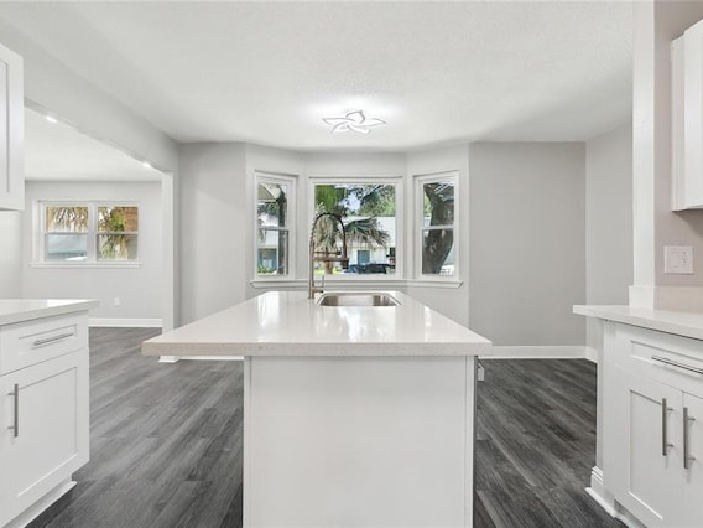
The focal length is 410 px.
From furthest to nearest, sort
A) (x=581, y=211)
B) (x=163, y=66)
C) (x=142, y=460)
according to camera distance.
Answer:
1. (x=581, y=211)
2. (x=163, y=66)
3. (x=142, y=460)

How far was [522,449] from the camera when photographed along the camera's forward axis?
2438 millimetres

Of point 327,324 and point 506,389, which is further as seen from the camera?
point 506,389

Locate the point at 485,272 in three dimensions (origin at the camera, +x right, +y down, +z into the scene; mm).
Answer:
(1528, 91, 4723)

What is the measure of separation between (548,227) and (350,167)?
7.98 ft

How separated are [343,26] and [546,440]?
2755mm

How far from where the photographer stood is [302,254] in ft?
16.8

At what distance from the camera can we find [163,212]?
15.3 ft

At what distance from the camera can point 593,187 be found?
458 centimetres

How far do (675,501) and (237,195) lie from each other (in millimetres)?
4412

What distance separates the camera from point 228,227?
474 cm

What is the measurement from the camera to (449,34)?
2.43 metres

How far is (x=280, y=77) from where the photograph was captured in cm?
301

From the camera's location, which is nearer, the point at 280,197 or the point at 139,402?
the point at 139,402

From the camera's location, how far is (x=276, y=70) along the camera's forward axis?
2.89m

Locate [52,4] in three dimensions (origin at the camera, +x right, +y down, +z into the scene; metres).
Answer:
(-1.58, -1.37, 2.16)

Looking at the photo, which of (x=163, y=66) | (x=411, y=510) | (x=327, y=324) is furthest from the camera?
(x=163, y=66)

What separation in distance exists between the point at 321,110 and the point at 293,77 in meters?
0.70

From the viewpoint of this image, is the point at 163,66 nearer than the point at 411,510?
No

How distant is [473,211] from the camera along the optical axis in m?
4.72

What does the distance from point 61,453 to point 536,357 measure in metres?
4.45

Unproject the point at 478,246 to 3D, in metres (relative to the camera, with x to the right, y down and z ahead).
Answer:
(1.44, -0.21, 4.72)

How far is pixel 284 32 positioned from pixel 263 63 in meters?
0.42
